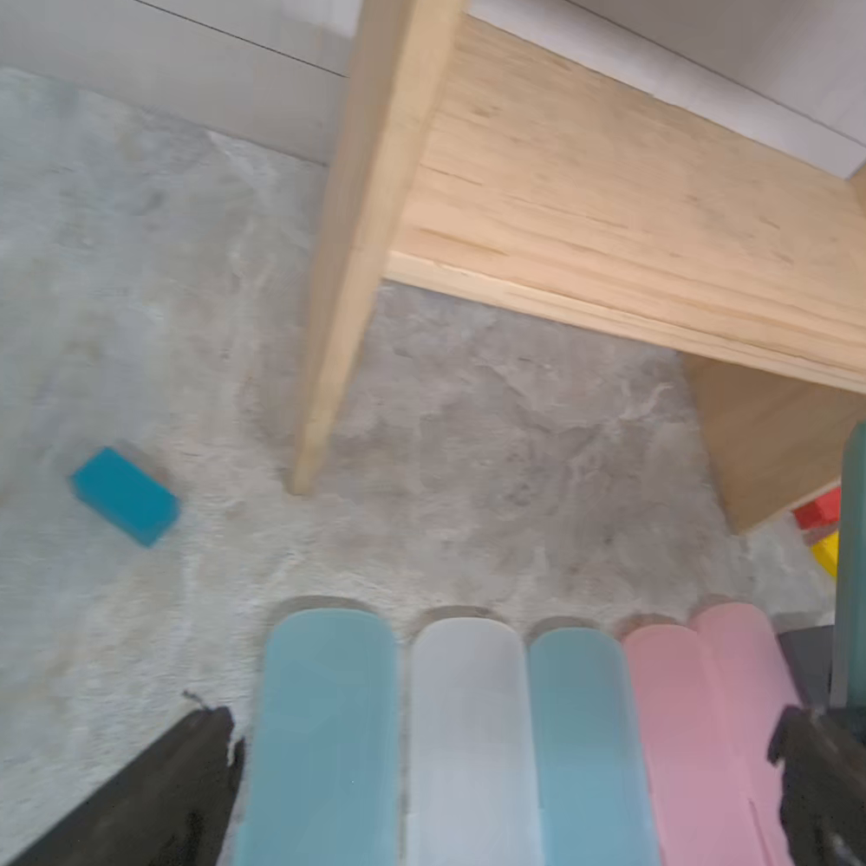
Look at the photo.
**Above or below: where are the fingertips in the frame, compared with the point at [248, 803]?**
above

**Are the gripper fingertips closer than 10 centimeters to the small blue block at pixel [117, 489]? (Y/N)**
N

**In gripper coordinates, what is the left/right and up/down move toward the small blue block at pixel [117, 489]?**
21.2 centimeters to the left, 9.4 centimeters down

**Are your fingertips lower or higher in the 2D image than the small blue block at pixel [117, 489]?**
lower

